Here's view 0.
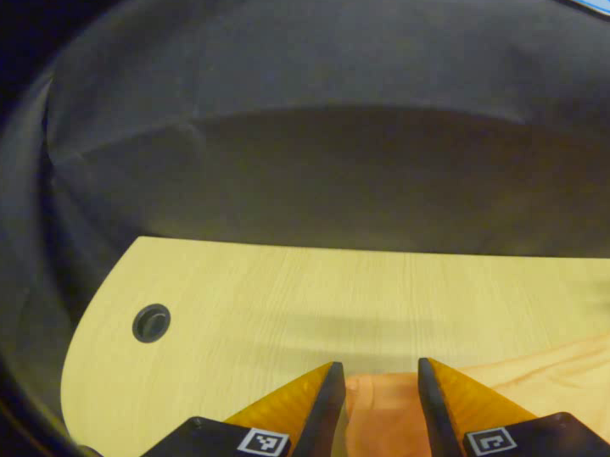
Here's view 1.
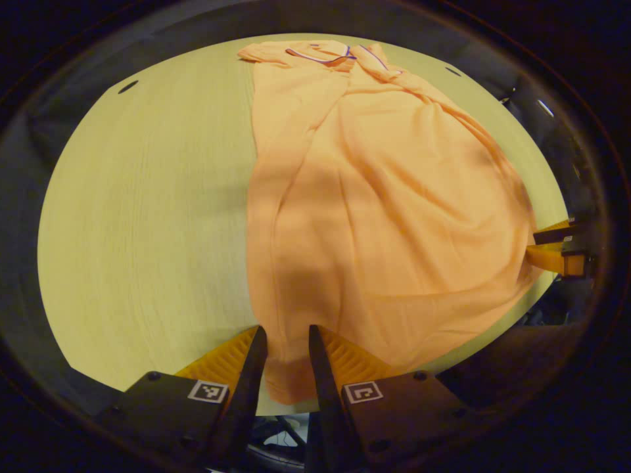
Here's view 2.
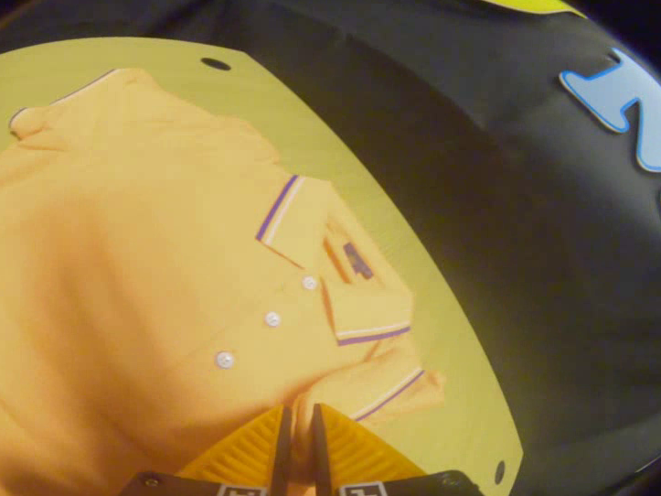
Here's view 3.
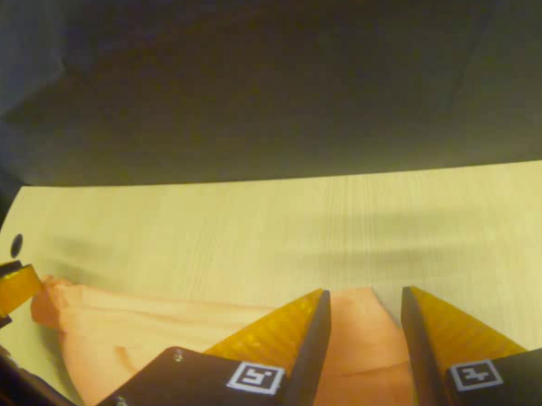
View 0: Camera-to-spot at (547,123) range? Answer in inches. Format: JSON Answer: {"value_in": 6.1}
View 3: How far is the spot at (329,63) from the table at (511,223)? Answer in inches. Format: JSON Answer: {"value_in": 8.4}
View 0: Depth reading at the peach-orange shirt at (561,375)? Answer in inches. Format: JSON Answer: {"value_in": 4.8}
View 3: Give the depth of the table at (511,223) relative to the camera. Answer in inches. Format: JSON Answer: {"value_in": 7.6}
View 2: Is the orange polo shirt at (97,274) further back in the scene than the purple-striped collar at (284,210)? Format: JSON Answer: {"value": false}
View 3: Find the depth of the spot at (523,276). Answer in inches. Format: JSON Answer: {"value_in": 6.3}
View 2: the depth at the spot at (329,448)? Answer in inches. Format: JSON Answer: {"value_in": 3.4}
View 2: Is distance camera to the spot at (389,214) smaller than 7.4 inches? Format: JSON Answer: {"value": false}
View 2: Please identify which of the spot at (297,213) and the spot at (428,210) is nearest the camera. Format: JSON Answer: {"value": "spot at (297,213)"}
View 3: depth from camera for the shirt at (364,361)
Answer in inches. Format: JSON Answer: {"value_in": 6.7}
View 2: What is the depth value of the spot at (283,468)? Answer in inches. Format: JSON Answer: {"value_in": 2.8}
